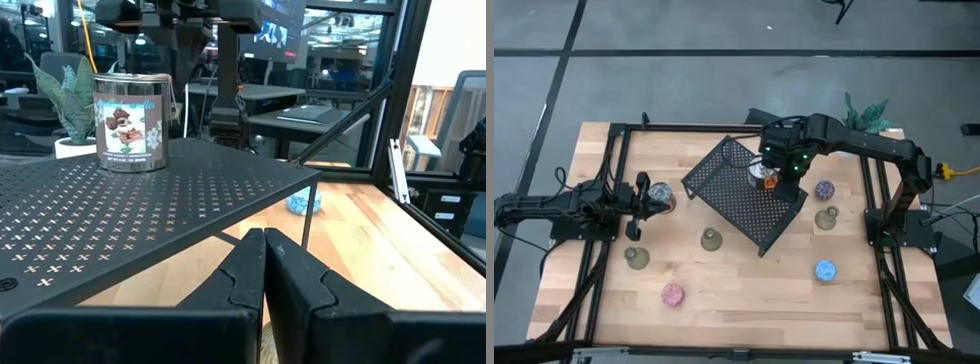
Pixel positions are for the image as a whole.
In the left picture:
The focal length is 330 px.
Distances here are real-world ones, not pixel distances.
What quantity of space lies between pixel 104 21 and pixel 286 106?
43.68 inches

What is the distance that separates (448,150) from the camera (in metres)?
1.69

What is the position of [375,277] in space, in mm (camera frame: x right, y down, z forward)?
(170, 123, 426)

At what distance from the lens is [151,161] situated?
1.104 ft

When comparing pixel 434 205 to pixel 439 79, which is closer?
pixel 434 205

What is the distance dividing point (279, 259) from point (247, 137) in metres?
0.67

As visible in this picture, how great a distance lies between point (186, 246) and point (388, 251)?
37.8 cm

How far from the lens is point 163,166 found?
0.35 m

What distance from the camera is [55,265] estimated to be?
0.557 ft

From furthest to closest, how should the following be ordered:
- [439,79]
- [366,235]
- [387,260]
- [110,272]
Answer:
[439,79]
[366,235]
[387,260]
[110,272]

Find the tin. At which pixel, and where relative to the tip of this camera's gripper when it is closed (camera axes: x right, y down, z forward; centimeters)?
[132,119], offset (-11.6, -8.2, 21.1)

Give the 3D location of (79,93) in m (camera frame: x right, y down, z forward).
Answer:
(-0.312, -0.169, 0.612)

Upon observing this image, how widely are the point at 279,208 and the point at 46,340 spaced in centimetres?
58.3

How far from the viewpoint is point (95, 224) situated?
219mm

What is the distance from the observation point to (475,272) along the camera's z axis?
1.508ft

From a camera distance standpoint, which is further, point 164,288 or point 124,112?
point 164,288

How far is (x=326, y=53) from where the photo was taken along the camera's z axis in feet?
10.75

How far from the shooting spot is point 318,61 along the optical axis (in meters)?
3.30
